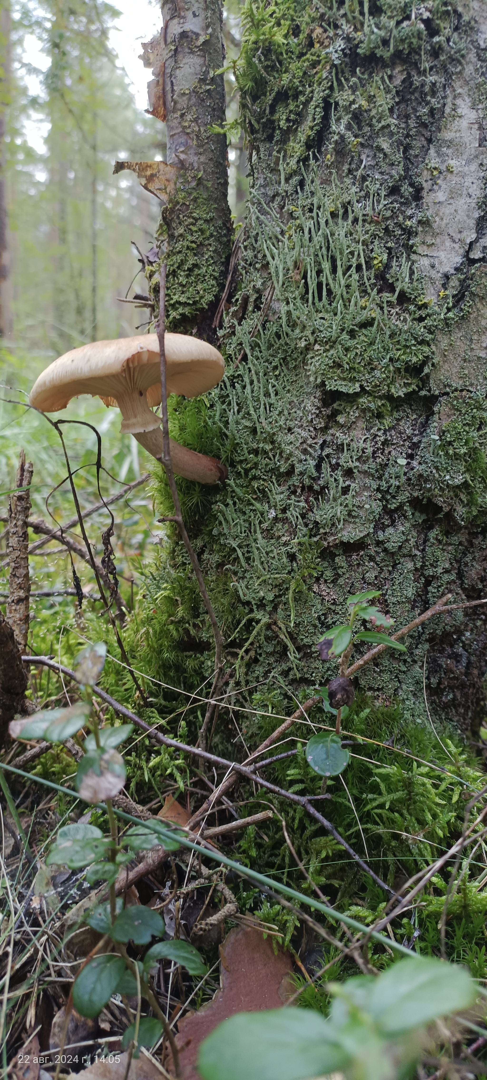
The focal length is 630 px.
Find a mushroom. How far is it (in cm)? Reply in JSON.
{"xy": [137, 389], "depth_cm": 28.0}
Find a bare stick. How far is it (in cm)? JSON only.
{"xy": [178, 513], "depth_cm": 23.6}
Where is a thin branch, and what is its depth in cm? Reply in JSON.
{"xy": [214, 760], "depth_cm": 23.9}
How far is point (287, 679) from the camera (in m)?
0.28
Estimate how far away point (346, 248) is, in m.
0.27
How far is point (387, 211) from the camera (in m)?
0.27
